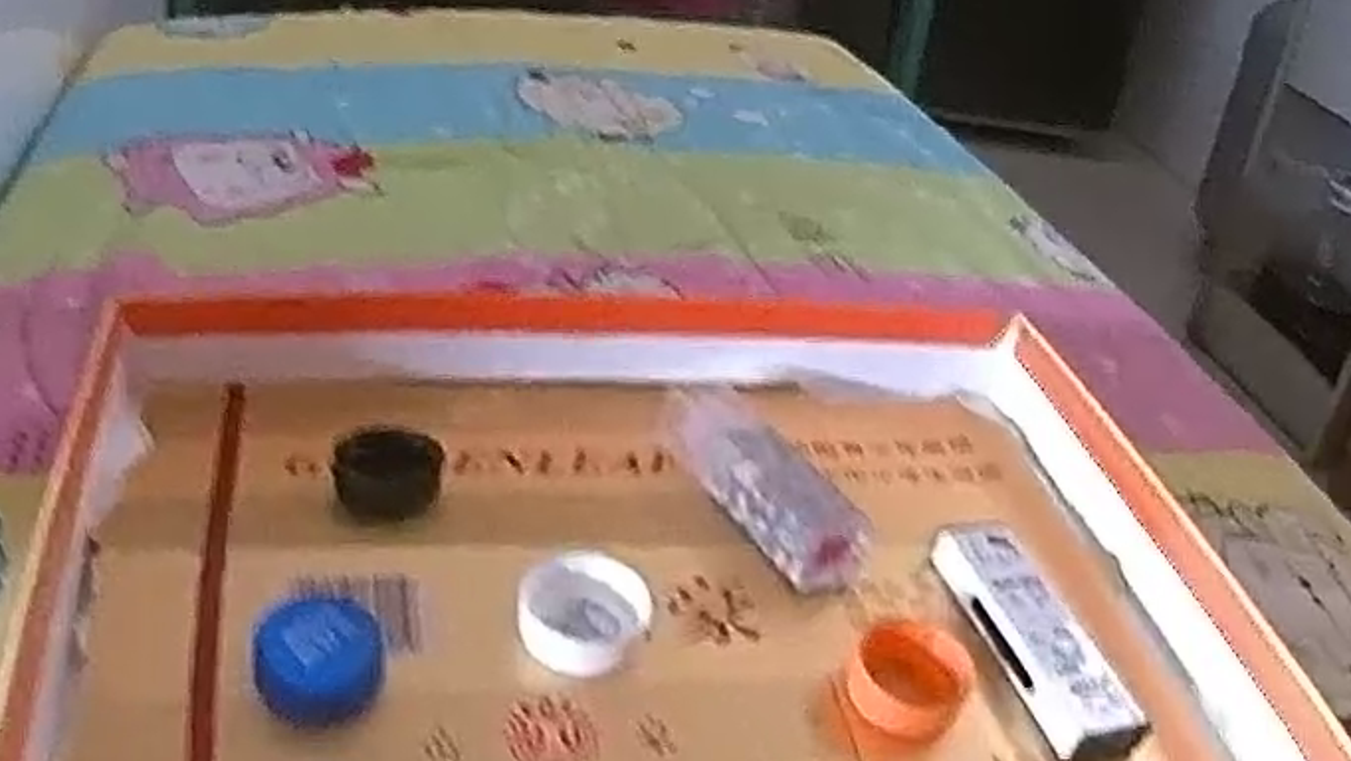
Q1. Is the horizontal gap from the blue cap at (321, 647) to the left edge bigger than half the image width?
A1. no

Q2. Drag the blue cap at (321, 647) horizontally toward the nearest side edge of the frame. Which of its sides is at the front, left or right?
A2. left

